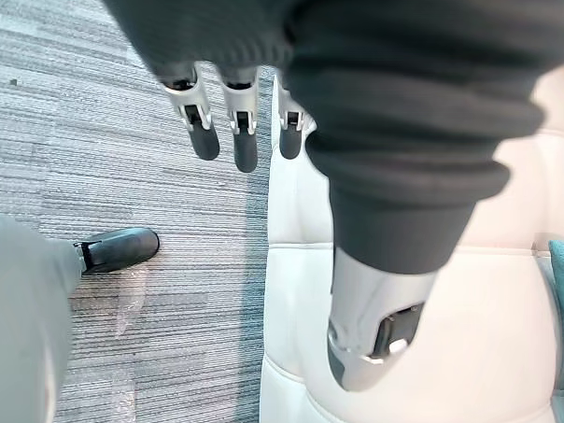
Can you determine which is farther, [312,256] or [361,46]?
[312,256]

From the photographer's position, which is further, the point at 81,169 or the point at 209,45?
the point at 81,169

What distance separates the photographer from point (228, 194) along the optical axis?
64.2 cm

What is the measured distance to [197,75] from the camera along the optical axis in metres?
0.120

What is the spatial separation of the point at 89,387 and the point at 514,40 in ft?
2.264

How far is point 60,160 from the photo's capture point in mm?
547

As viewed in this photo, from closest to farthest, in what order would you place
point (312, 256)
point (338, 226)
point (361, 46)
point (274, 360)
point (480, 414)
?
1. point (361, 46)
2. point (338, 226)
3. point (480, 414)
4. point (312, 256)
5. point (274, 360)

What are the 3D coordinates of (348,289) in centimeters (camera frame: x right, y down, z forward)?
(1.7, 2.0, 7.2)

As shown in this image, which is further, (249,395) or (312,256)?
(249,395)

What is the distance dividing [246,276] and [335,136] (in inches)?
23.61

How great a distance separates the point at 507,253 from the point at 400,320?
31.3 centimetres

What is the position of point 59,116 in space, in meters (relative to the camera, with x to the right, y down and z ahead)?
(-0.422, -0.181, 0.558)

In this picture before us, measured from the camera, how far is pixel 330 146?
0.062m

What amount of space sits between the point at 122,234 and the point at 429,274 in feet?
1.897

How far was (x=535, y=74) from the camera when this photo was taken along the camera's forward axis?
0.049 metres

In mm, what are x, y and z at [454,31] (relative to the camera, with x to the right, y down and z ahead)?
(26, -27, 43)

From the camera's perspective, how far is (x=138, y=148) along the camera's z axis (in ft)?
1.951

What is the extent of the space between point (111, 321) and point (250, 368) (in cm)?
29.1

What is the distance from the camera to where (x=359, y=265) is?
0.067m

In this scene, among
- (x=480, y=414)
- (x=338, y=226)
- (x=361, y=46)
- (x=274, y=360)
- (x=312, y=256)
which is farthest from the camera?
(x=274, y=360)

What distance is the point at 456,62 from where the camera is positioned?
0.046 m

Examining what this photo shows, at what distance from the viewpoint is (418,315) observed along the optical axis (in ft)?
0.238
